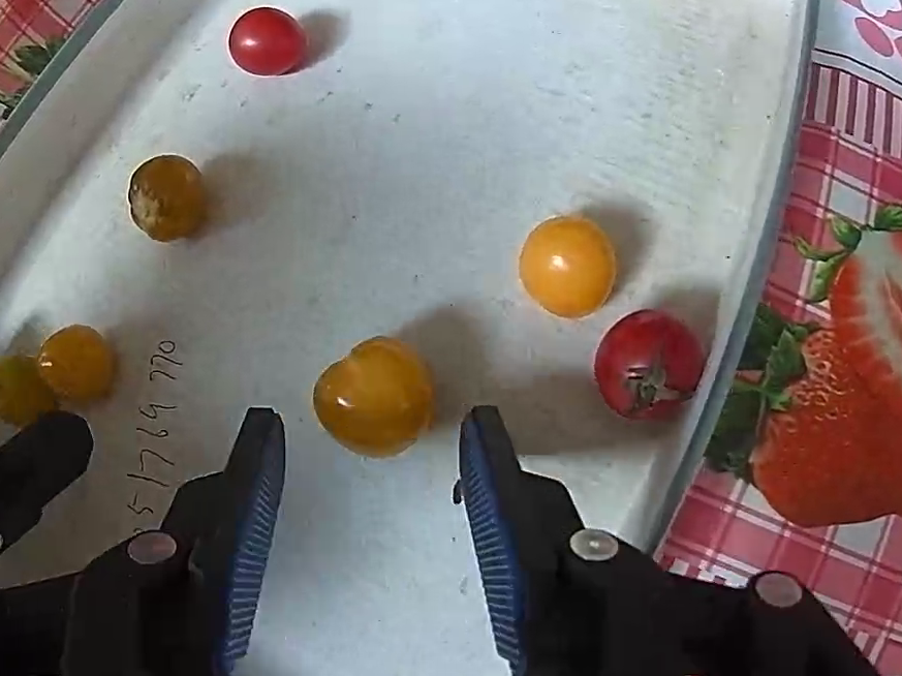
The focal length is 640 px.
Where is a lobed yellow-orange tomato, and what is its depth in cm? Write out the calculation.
Position in the image: (373, 397)
Opposite edges: (331, 435), (425, 364)
Size in pixels = √((425 − 331)² + (435 − 364)²) = 118 px
Actual size ≈ 2.4 cm
Depth = focal length × actual size ÷ size in pixels = 640 × 2.4 ÷ 118 = 13.0 cm
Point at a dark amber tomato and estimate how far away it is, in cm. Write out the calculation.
Position in the image: (168, 195)
Opposite edges: (157, 156), (178, 240)
Size in pixels = √((178 − 157)² + (240 − 156)²) = 87 px
Actual size ≈ 2.4 cm
Depth = focal length × actual size ÷ size in pixels = 640 × 2.4 ÷ 87 = 17.7 cm
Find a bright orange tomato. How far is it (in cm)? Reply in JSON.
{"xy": [568, 266], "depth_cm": 12.8}
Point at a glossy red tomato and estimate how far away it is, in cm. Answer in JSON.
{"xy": [267, 41], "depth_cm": 18.1}
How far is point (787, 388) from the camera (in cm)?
12.1
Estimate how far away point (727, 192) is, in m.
0.141
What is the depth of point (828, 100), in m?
0.144
